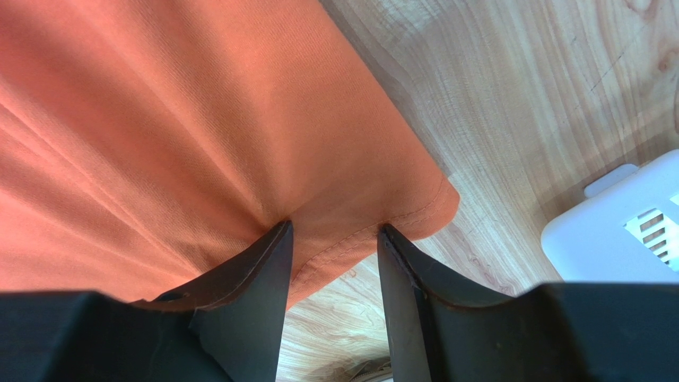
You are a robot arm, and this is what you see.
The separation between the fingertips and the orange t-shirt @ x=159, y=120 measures 79 millimetres.
